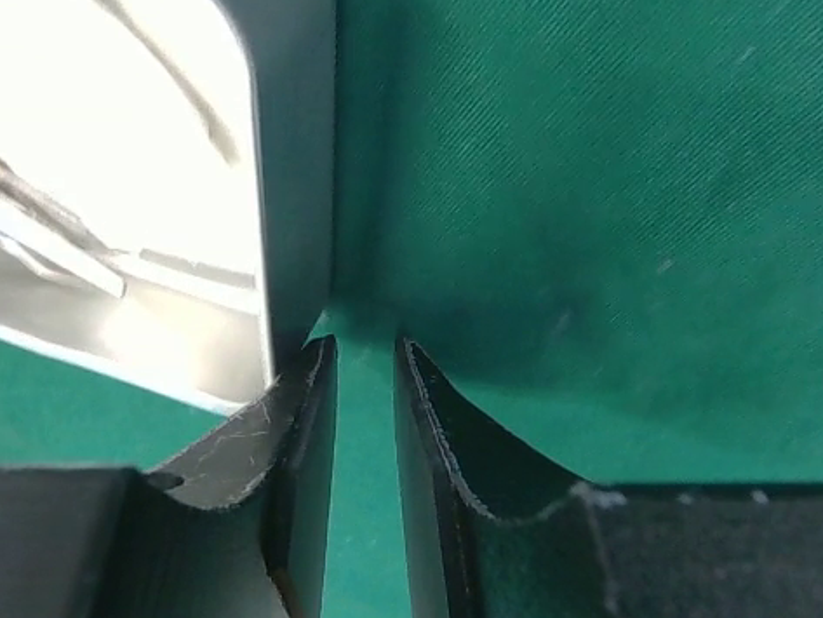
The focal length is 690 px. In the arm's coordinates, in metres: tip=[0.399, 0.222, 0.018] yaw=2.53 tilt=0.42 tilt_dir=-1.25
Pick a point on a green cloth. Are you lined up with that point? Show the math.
Green cloth: pixel (627, 60)
Going straight down, the gripper lands at: (367, 344)
Gap right in the image ≈ 0.040 m
Gap up in the image ≈ 0.070 m
Image right, in the arm's axes = (cos(yaw), sin(yaw)) = (cos(2.53), sin(2.53)) = (-0.819, 0.574)
Image up, in the arm's axes = (-sin(yaw), cos(yaw)) = (-0.574, -0.819)
Move = gap right × image right + gap up × image up = 0.040 × (-0.819, 0.574) + 0.070 × (-0.574, -0.819) = (-0.073, -0.034) m
Target = tip + move = (0.399, 0.222) + (-0.073, -0.034) = (0.326, 0.188) m
Distance to move = √((-0.073)² + (-0.034)²) = 0.081 m
Lined up (within 0.02 m)? 0.081 ≥ 0.02, so no
